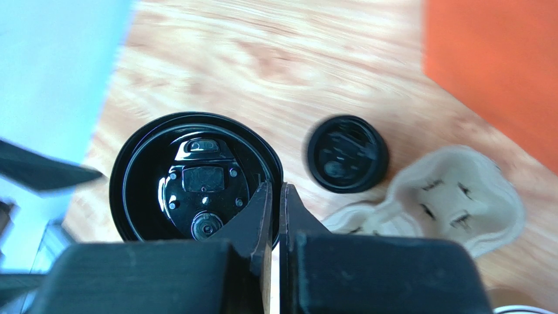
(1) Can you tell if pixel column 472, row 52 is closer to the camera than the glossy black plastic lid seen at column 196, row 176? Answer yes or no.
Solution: no
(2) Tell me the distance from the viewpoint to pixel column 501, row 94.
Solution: around 25.3 cm
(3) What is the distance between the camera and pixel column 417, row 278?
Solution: around 3.1 cm
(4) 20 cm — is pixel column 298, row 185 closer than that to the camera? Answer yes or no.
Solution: no
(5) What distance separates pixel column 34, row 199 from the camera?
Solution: around 71.7 cm
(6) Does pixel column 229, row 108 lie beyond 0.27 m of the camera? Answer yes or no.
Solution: yes
